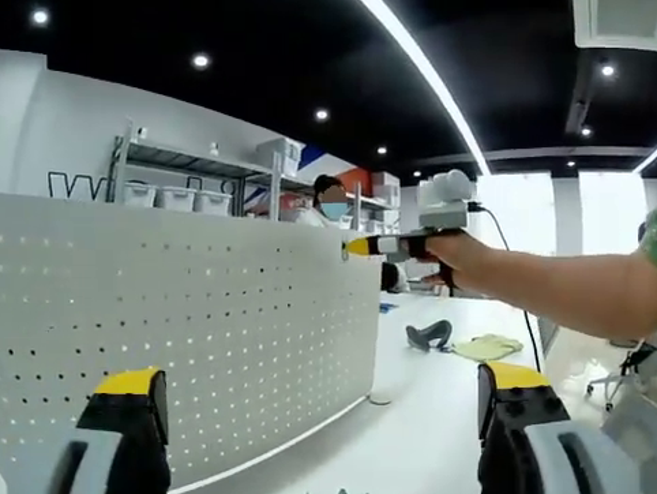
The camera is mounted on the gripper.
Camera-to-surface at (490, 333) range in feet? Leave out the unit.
3.1
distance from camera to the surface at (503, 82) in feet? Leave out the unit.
8.2
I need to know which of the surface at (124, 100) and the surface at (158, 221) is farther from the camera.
surface at (124, 100)
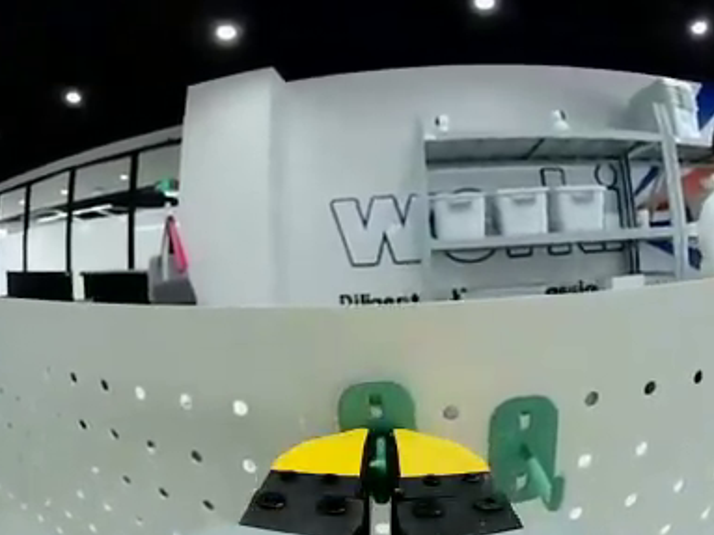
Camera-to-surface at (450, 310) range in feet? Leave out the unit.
0.4
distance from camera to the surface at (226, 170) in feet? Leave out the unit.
8.1
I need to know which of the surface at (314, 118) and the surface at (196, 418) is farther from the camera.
surface at (314, 118)
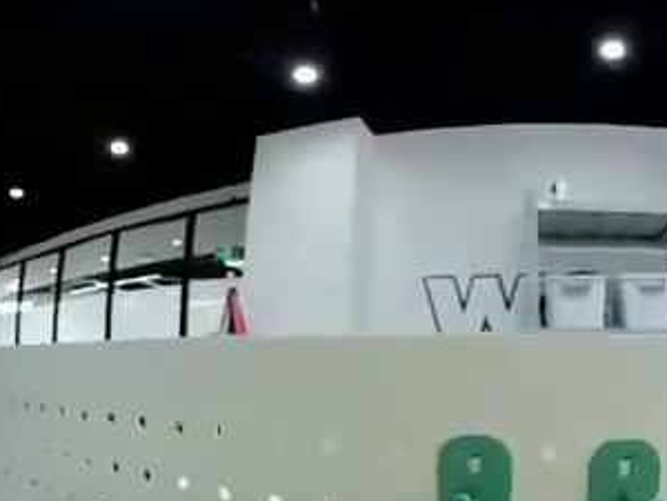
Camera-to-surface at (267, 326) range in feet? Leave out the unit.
8.8
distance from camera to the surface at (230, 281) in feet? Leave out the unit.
12.3
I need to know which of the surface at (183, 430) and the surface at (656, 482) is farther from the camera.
surface at (183, 430)
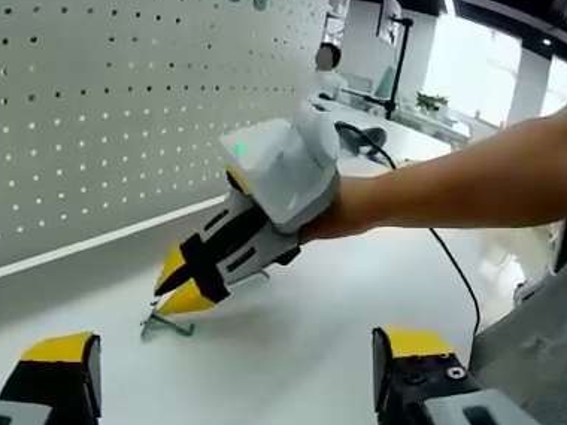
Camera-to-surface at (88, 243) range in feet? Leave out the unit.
1.0
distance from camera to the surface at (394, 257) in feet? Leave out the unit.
1.5
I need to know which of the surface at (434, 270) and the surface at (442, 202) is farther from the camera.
surface at (434, 270)
